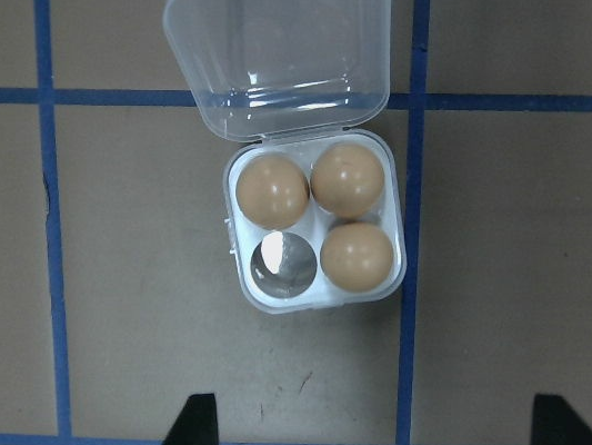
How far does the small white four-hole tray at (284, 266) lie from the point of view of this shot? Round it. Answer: The depth of the small white four-hole tray at (284, 266) is 34 centimetres.
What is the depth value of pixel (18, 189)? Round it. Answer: In camera coordinates, pixel (18, 189) has a depth of 35 centimetres.
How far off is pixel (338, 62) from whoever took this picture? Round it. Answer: Pixel (338, 62) lies at roughly 33 centimetres from the camera.
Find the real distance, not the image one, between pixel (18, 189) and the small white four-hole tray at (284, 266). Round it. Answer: As the crow flies, pixel (18, 189) to the small white four-hole tray at (284, 266) is 18 centimetres.
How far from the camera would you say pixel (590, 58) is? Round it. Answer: Seen from the camera, pixel (590, 58) lies at a depth of 32 centimetres.
